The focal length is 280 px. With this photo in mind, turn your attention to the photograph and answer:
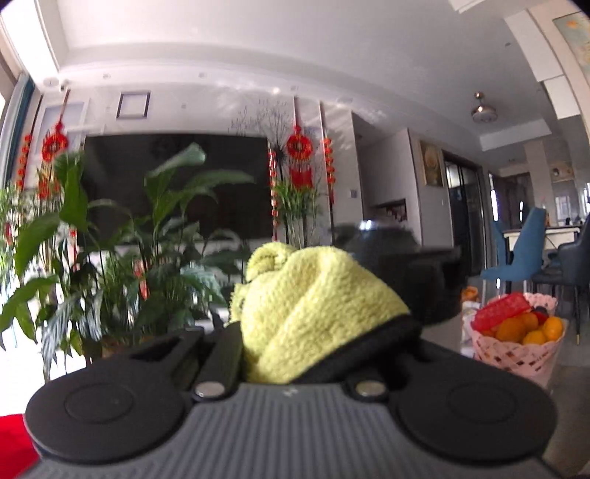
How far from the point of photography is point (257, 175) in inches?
94.44

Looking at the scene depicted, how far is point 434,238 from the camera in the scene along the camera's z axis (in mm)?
3529

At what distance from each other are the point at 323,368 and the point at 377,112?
141.97 inches

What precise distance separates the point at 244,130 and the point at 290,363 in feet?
8.90

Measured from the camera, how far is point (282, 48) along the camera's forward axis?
2.16m

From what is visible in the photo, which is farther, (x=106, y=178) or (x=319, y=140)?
(x=319, y=140)

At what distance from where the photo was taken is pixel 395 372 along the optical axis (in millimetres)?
73

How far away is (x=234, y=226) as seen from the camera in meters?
2.30

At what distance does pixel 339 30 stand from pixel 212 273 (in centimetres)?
257.1

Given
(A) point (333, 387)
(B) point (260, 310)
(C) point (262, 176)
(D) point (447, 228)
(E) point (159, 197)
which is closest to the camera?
(A) point (333, 387)

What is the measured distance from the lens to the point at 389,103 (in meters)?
2.89

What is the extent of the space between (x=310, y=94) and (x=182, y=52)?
4.776 ft

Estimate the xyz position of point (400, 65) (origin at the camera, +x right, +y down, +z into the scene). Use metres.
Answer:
(1.162, -1.993, 2.331)

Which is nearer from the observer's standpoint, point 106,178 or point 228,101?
point 106,178

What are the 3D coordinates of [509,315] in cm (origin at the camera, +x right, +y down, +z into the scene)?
(46.1, 14.4, 43.8)

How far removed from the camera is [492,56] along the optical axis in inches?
70.62

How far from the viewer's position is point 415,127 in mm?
3355

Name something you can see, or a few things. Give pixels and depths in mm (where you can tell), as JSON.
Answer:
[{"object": "fluffy yellow-green cloth", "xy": [313, 306], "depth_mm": 82}, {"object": "dark TV screen", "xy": [177, 184]}, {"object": "pink basket", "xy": [516, 353], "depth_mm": 381}]
